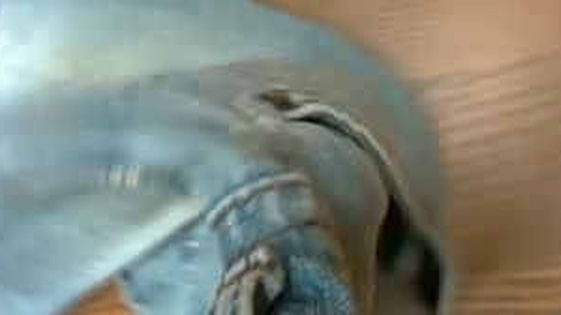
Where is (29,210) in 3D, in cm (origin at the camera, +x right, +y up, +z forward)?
(-17.8, -3.8, 44.3)

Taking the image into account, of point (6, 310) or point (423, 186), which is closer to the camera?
point (423, 186)

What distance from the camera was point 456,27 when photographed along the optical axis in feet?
1.214

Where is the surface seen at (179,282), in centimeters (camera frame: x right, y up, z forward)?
(-6.6, -8.2, 40.9)

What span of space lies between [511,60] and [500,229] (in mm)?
103

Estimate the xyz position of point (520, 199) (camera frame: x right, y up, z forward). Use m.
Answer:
(0.145, -0.025, 0.358)

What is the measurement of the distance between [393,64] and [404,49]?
0.012 meters

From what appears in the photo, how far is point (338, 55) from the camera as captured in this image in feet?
1.275

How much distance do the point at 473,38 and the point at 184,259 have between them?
234mm

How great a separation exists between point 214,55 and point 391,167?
0.468ft

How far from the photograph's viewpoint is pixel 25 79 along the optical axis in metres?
0.448

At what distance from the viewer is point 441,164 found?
37.1 centimetres

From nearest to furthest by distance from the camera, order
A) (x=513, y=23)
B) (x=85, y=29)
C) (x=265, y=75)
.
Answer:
(x=513, y=23) → (x=265, y=75) → (x=85, y=29)

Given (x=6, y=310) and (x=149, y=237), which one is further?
(x=6, y=310)

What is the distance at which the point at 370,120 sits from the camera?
377 millimetres

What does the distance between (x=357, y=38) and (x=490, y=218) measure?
0.140m

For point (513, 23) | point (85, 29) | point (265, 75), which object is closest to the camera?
point (513, 23)

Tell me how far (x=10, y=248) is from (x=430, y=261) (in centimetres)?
29.7

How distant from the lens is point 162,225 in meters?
0.415

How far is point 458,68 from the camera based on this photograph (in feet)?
1.212

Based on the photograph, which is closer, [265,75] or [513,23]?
[513,23]

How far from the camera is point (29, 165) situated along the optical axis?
0.436 meters

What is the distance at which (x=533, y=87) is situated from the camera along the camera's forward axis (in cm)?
35.7
